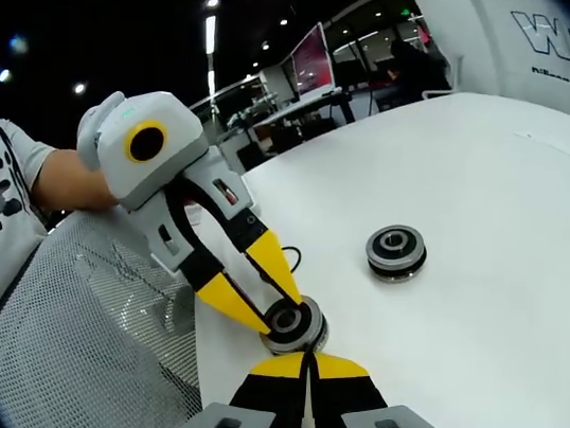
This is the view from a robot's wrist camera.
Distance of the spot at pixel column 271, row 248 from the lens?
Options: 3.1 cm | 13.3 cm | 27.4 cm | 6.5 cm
13.3 cm
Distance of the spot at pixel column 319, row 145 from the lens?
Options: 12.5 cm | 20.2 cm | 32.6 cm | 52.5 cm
52.5 cm
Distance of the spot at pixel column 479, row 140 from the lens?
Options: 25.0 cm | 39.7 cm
25.0 cm
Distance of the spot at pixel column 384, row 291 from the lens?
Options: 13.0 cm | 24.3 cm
13.0 cm
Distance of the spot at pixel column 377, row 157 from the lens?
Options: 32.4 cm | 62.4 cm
32.4 cm
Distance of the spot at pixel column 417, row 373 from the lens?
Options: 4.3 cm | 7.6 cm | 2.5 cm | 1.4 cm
7.6 cm
